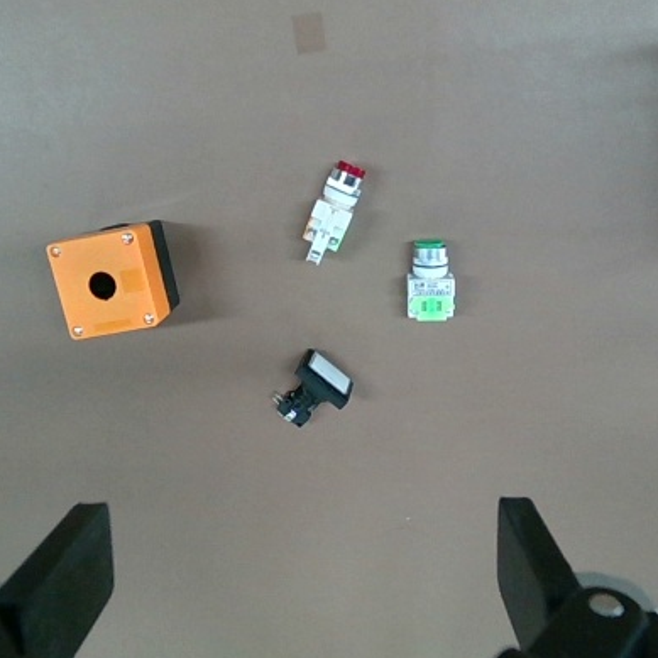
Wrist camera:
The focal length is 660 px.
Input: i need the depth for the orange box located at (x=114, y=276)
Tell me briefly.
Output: Looks like 49.9 cm.
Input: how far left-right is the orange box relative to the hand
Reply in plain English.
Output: 17.1 cm to the left to line up with the orange box.
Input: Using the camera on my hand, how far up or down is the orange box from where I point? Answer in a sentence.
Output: It's 2.6 cm up.
